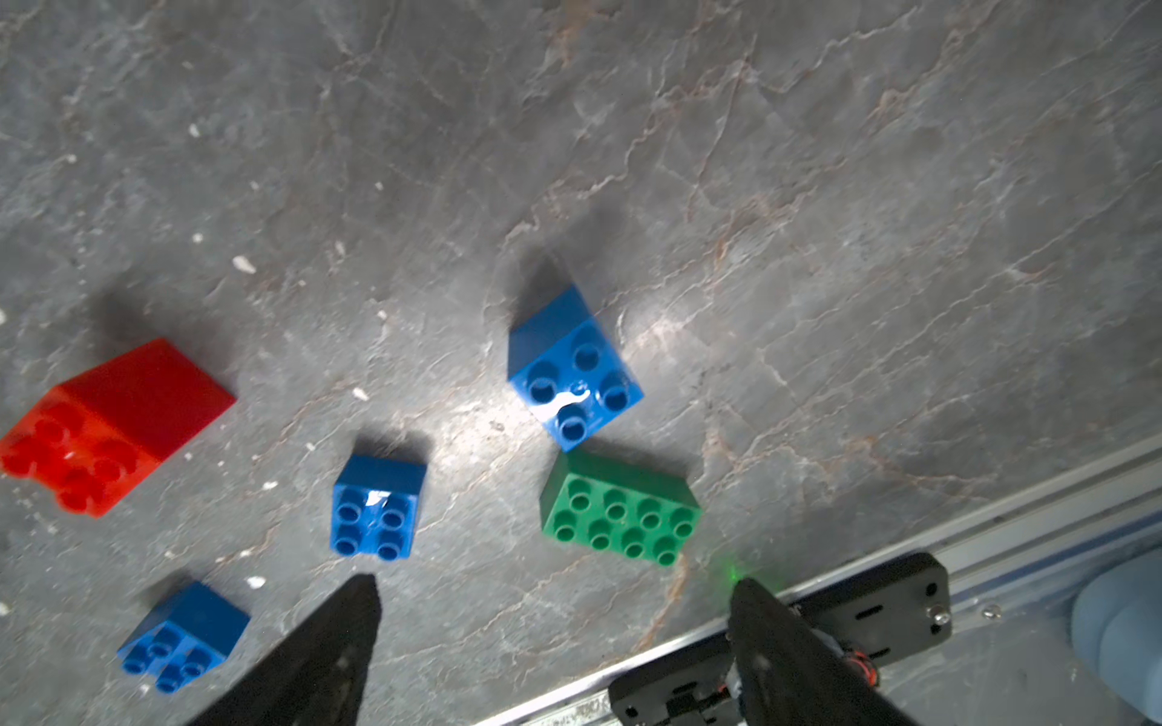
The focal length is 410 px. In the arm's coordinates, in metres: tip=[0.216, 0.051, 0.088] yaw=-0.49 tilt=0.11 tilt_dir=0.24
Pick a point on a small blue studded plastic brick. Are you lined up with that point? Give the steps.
Small blue studded plastic brick: pixel (187, 633)
Spot straight below the gripper: (546, 410)
Gap right in the image ≈ -0.159 m
Gap up in the image ≈ -0.087 m
Image right, in the arm's axes = (cos(yaw), sin(yaw)) = (cos(-0.49), sin(-0.49)) = (0.882, -0.471)
Image up, in the arm's axes = (-sin(yaw), cos(yaw)) = (0.471, 0.882)
Move = gap right × image right + gap up × image up = -0.159 × (0.882, -0.471) + (-0.087) × (0.471, 0.882) = (-0.181, -0.002) m
Goal = tip + move = (0.216, 0.051) + (-0.181, -0.002) = (0.035, 0.049) m
Length of the move = √((-0.181)² + (-0.002)²) = 0.181 m
Lined up (within 0.02 m)? 0.181 ≥ 0.02, so no
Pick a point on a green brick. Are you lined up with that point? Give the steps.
Green brick: pixel (610, 505)
Spot straight below the gripper: (546, 410)
Gap right in the image ≈ 0.025 m
Gap up in the image ≈ -0.030 m
Image right, in the arm's axes = (cos(yaw), sin(yaw)) = (cos(-0.49), sin(-0.49)) = (0.882, -0.471)
Image up, in the arm's axes = (-sin(yaw), cos(yaw)) = (0.471, 0.882)
Move = gap right × image right + gap up × image up = 0.025 × (0.882, -0.471) + (-0.030) × (0.471, 0.882) = (0.008, -0.038) m
Goal = tip + move = (0.216, 0.051) + (0.008, -0.038) = (0.224, 0.013) m
Length of the move = √(0.008² + (-0.038)²) = 0.039 m
Lined up (within 0.02 m)? 0.039 ≥ 0.02, so no
